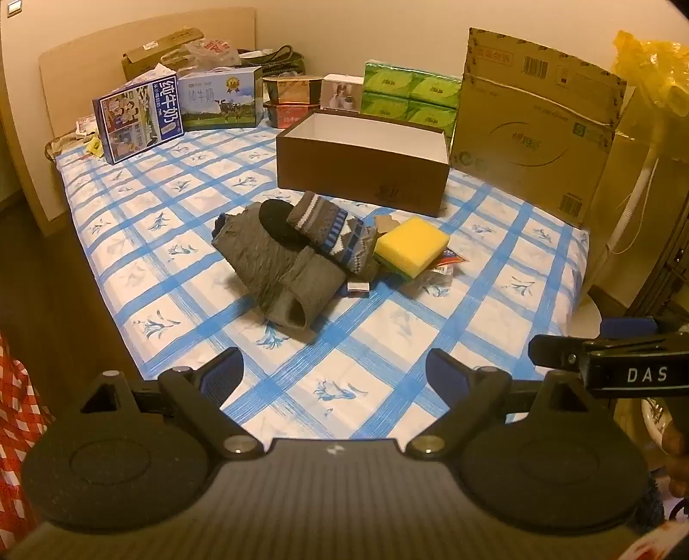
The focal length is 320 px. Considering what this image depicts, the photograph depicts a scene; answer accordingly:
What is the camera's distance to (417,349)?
0.39 meters

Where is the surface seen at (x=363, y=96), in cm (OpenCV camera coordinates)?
(7.8, -48.7, 79.1)

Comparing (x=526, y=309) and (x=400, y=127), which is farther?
(x=400, y=127)

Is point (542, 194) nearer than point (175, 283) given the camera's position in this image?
No

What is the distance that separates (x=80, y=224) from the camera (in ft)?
1.86

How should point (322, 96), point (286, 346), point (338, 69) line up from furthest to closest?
1. point (338, 69)
2. point (322, 96)
3. point (286, 346)

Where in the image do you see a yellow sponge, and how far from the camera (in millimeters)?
[411, 243], 443 millimeters

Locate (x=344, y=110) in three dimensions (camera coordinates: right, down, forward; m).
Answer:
(0.028, -0.480, 0.865)

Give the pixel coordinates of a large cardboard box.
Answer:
(534,129)

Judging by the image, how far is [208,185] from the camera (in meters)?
0.67

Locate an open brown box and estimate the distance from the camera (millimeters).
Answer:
(361,172), 594 millimeters

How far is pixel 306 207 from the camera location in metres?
0.44

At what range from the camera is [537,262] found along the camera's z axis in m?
0.53

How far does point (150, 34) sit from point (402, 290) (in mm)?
1784

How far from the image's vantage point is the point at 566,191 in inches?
24.09

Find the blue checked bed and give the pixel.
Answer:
[344, 387]

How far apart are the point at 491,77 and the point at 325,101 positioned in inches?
19.21

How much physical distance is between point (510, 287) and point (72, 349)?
4.684 feet

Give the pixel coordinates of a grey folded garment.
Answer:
[275,267]

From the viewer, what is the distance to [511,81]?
565 mm

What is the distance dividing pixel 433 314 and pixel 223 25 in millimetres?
2002

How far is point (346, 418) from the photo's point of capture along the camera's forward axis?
0.32 m

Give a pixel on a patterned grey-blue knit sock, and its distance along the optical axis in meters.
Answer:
(333, 230), 0.438 meters
